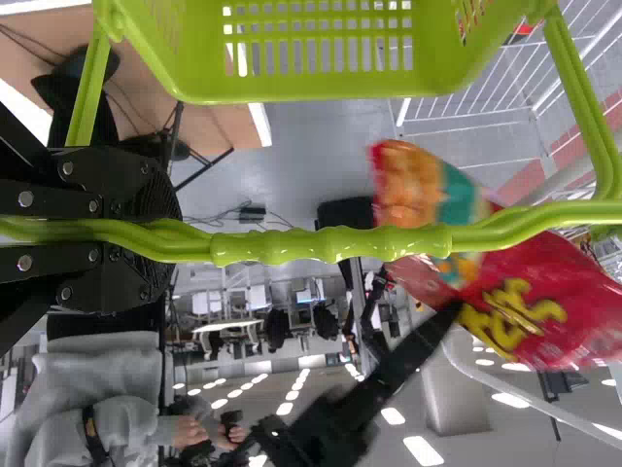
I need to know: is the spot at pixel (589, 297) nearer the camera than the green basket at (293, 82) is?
Yep.
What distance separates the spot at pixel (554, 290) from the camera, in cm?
Approximately 23.4 cm.
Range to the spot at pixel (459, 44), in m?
Approximately 0.283 m.
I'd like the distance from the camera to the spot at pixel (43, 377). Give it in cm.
Approximately 117.7 cm.
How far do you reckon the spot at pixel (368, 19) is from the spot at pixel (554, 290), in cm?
Approximately 26.1 cm.
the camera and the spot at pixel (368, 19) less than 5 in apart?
Nope.
